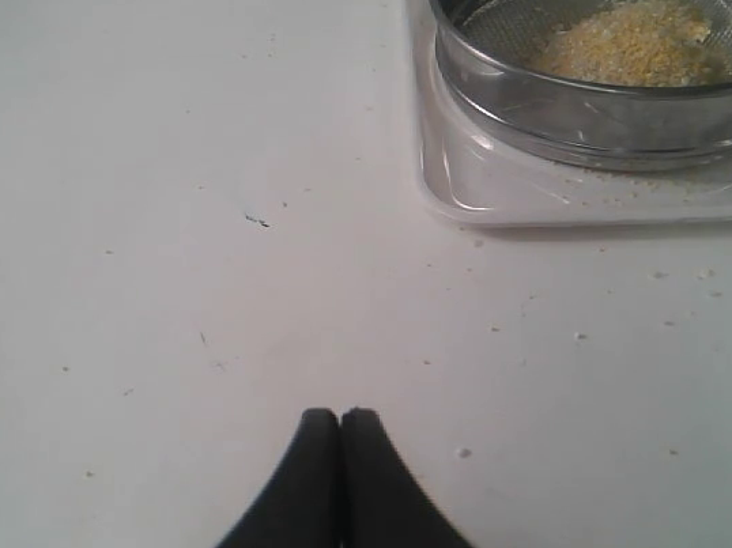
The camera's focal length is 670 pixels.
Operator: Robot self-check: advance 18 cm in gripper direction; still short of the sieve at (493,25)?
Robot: Yes.
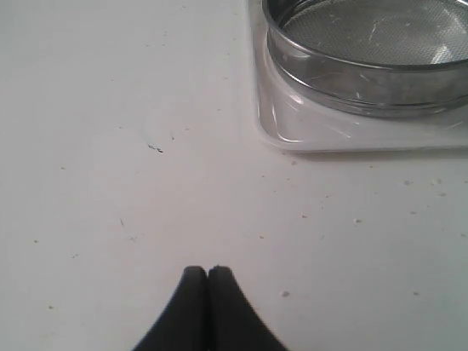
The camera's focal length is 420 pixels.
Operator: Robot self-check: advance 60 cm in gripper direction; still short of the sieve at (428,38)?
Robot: No.
